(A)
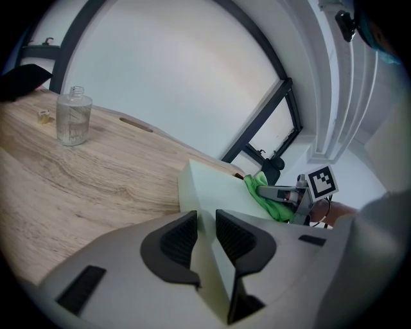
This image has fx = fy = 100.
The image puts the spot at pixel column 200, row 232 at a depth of 0.108 m.
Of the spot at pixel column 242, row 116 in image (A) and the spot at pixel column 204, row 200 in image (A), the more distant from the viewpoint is the spot at pixel column 242, row 116 in image (A).
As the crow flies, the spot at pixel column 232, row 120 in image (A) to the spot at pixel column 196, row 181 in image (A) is 0.833 m.
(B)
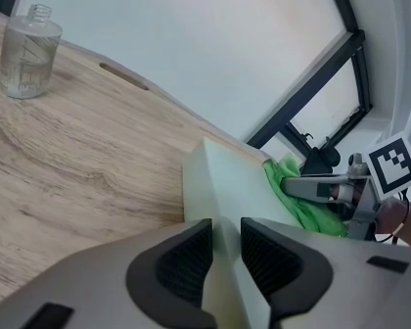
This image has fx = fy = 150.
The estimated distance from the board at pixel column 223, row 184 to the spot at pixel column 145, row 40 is 0.710 m.
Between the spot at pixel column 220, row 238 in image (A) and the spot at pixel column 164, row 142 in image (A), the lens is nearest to the spot at pixel column 220, row 238 in image (A).
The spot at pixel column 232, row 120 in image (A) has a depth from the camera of 0.816 m.
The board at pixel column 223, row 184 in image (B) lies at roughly 0.148 m from the camera.
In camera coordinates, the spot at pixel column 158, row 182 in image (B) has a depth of 0.172 m.
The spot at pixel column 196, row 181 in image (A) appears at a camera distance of 0.149 m.
